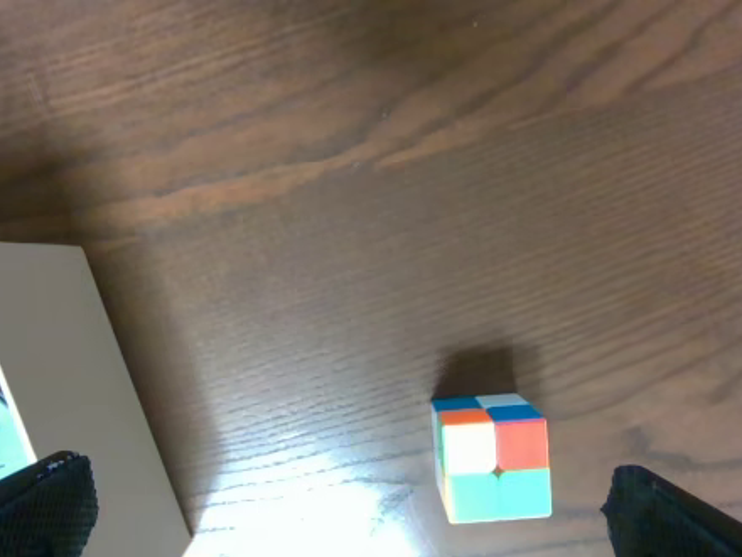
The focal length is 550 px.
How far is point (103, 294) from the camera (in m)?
0.316
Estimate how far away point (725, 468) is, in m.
0.309
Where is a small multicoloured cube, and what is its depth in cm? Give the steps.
Position in the image: (491, 439)
Edge pixels: (487, 397), (496, 520)
Apparent span = sqrt((496 - 487)^2 + (520 - 397)^2) = 123 px
Physical span ≈ 6.1 cm
Depth = focal length * physical span / apparent span = 550 * 6.1 / 123 = 27.3 cm
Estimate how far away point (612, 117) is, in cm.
29.9
